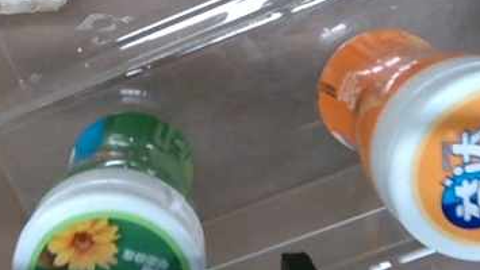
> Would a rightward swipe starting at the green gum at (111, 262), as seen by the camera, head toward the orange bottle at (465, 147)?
yes
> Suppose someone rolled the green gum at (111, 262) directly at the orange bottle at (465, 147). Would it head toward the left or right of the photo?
right
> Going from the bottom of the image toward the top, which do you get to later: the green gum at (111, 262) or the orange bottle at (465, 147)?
the orange bottle
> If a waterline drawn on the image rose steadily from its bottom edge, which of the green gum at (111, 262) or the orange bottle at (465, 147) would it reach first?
the green gum
